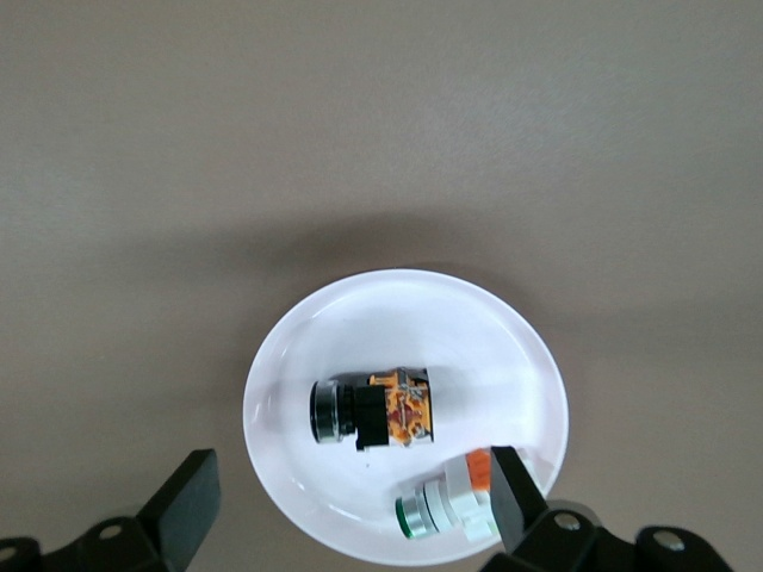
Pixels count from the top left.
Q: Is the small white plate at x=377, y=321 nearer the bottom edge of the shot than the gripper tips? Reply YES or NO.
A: NO.
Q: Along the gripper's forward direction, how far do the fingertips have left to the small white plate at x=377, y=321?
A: About 4.5in.
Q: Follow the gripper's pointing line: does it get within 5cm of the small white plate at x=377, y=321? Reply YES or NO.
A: YES
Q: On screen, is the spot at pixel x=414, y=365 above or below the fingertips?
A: Above.
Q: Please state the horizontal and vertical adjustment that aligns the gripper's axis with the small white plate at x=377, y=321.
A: 0.3in right; 1.1in up.
